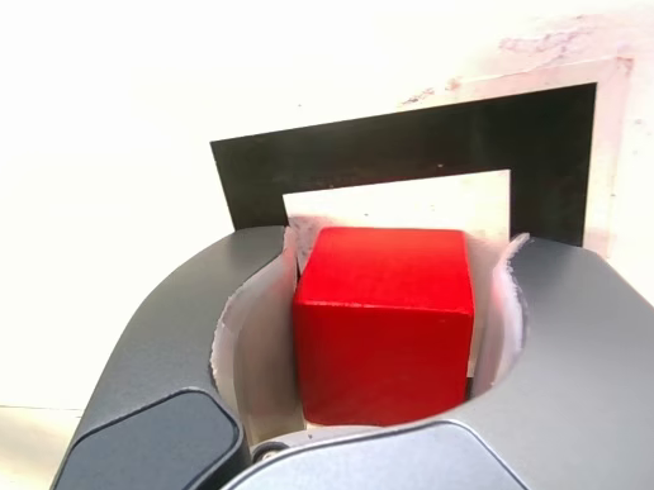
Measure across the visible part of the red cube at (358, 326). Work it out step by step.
Physical size ~ 3.9 cm
Edge pixels: (292, 325), (471, 328)
Apparent size = sqrt((471 - 292)**2 + (328 - 325)**2) = 179 px
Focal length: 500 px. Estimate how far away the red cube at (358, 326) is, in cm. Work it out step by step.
Distance = focal length * physical size / apparent size = 500 * 3.9 / 179 = 10.9 cm
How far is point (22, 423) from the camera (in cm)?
24.4
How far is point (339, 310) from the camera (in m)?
0.110
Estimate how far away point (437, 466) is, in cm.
5.7
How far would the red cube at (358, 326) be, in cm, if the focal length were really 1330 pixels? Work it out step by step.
Distance = focal length * physical size / apparent size = 1330 * 3.9 / 179 = 29.0 cm
